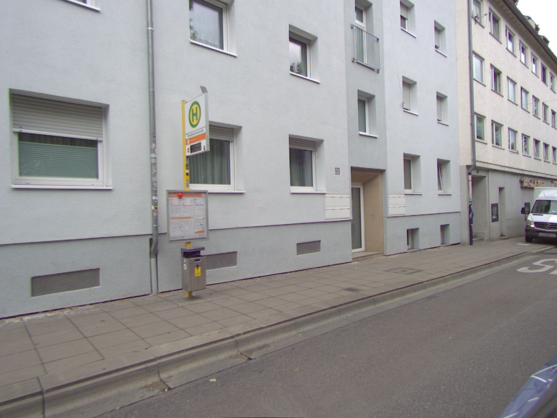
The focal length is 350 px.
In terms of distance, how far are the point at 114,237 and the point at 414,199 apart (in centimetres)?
1056

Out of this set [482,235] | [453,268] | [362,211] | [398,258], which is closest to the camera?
[453,268]

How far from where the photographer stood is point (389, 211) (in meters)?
11.7

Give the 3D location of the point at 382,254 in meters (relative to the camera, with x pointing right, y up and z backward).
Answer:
(3.42, -1.46, -11.61)

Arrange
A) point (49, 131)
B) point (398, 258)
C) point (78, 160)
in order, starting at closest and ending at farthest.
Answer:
point (49, 131), point (78, 160), point (398, 258)

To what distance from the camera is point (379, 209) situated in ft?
38.6

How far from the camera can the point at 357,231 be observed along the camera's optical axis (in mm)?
12370

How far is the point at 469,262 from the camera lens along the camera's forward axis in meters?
10.2

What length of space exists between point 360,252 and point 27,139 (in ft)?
30.7

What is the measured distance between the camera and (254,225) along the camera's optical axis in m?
7.86

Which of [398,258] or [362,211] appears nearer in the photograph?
[398,258]

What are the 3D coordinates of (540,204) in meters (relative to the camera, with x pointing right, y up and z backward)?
(13.62, 0.23, -18.55)

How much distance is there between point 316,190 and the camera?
9762 millimetres

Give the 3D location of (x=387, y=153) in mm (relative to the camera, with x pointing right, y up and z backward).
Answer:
(3625, 1790, -11679)

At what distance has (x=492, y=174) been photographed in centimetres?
1774

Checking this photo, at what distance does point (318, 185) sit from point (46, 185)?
21.5ft

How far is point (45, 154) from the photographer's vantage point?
541 cm

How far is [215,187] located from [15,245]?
374 cm

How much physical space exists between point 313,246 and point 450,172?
366 inches

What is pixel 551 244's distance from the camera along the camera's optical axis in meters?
15.9

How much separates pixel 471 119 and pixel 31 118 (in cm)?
1631

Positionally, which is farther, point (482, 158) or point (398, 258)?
point (482, 158)

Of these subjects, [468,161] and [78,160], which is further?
[468,161]
